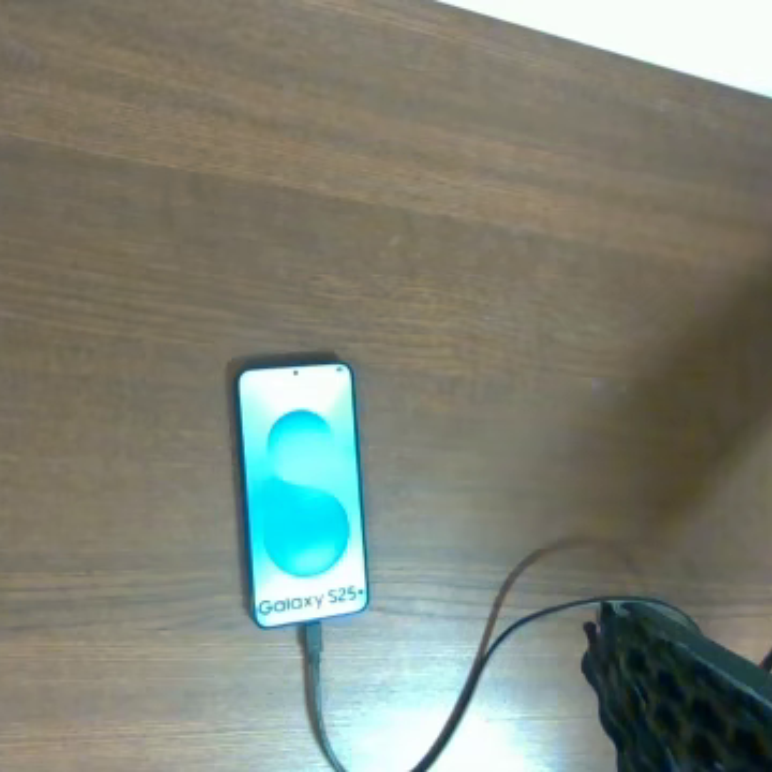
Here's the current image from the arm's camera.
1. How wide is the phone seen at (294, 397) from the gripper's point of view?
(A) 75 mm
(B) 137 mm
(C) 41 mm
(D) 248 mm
(A) 75 mm
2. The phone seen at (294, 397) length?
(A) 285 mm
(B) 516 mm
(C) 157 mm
(C) 157 mm
